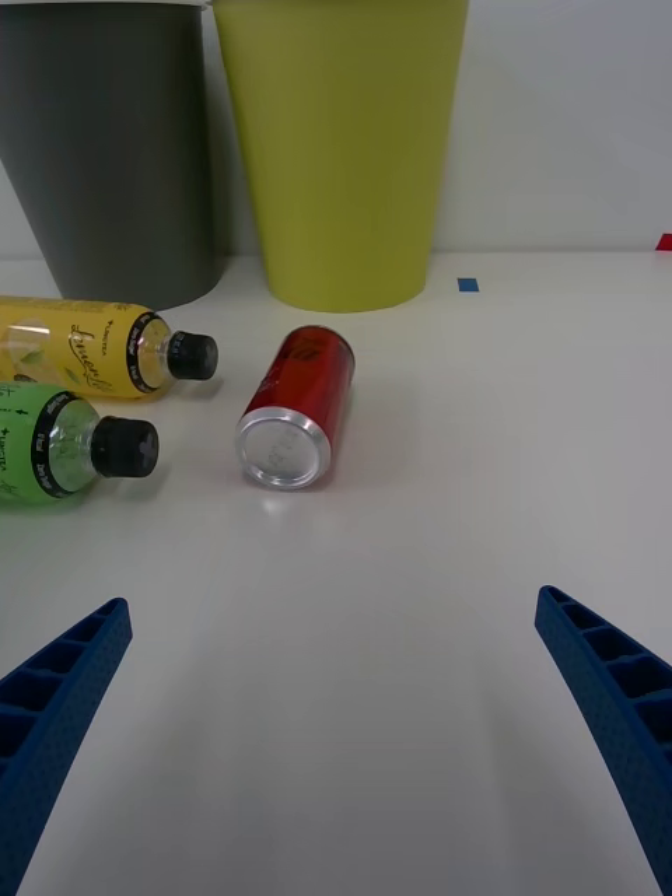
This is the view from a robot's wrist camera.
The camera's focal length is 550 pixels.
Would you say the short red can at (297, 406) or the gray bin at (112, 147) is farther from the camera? the gray bin
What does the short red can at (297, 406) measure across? 0.050 m
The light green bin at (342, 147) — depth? 0.408 m
